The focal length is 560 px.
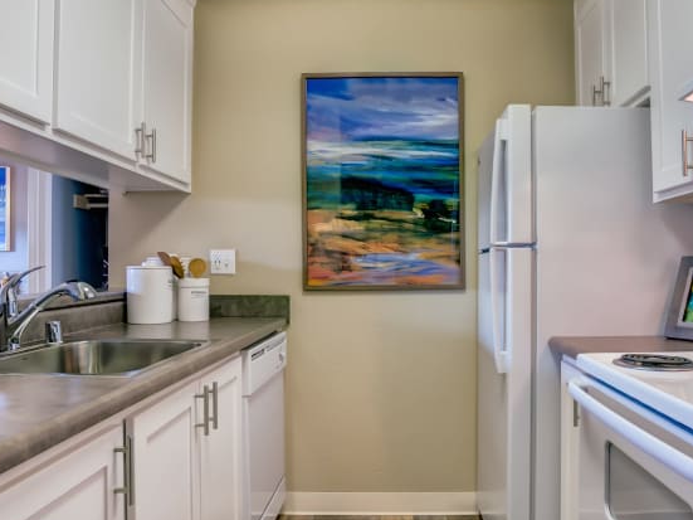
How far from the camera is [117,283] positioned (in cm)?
277

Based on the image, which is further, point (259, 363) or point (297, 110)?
point (297, 110)

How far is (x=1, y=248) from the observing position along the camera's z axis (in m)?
3.92

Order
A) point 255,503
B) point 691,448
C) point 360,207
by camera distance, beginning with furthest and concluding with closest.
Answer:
1. point 360,207
2. point 255,503
3. point 691,448

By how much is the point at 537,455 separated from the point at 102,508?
1.30m

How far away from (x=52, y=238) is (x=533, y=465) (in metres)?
3.04

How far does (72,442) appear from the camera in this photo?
0.96 meters

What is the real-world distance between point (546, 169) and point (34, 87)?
146 centimetres

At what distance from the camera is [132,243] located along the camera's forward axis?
2742 millimetres

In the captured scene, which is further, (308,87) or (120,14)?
(308,87)

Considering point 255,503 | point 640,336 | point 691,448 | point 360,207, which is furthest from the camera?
point 360,207

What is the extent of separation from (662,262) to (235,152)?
6.18 ft

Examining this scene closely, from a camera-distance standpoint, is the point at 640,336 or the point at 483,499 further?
the point at 483,499

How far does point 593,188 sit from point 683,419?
3.43ft

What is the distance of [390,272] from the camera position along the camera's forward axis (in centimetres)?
256

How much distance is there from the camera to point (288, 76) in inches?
104

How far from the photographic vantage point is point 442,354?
2523 millimetres

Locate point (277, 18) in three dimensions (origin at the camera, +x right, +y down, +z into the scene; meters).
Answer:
(-0.31, -1.13, 2.67)

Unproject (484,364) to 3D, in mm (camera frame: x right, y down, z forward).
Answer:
(581, 434, 2252)

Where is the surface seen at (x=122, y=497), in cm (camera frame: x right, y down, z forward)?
(-42, 46, 112)

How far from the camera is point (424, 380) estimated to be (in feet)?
8.30

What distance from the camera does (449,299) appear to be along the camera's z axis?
8.29 ft

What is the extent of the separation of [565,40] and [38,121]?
2.15 m
